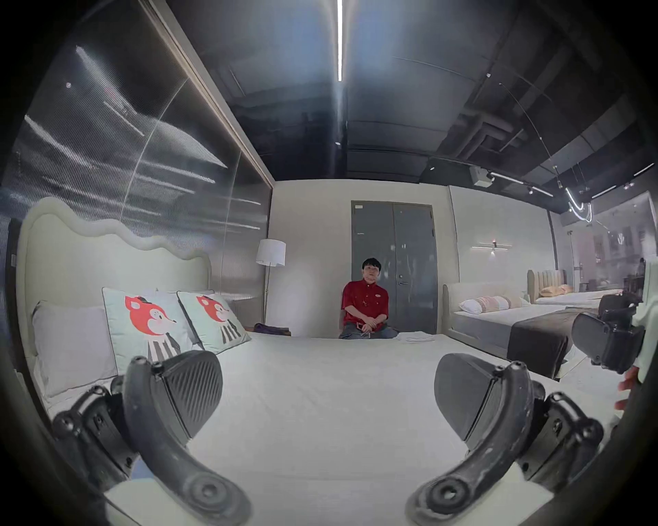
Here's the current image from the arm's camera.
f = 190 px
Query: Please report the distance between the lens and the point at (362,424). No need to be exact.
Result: 0.4 meters from the camera.
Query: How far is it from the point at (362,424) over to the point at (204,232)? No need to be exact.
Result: Around 1.8 meters.
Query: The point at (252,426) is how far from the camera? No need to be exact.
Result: That's 0.4 meters.
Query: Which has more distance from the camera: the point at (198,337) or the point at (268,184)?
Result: The point at (268,184) is the more distant one.
